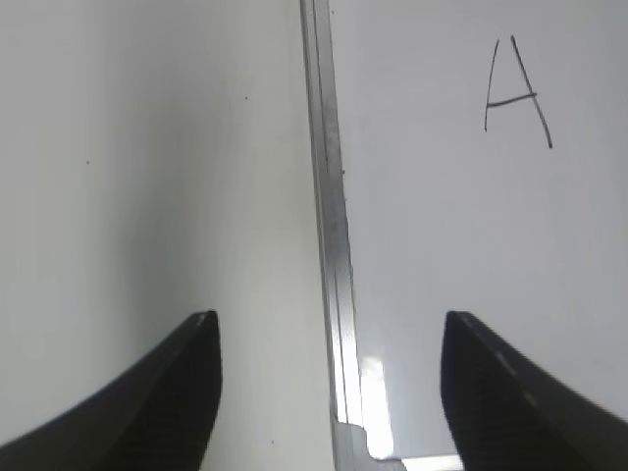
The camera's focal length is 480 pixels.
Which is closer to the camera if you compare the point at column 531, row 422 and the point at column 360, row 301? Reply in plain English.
Between the point at column 531, row 422 and the point at column 360, row 301, the one more in the foreground is the point at column 531, row 422.

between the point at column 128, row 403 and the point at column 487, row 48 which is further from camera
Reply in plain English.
Of the point at column 128, row 403 and the point at column 487, row 48, the more remote from the camera is the point at column 487, row 48.

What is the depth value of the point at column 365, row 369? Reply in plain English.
In camera coordinates, the point at column 365, row 369 has a depth of 332 mm.

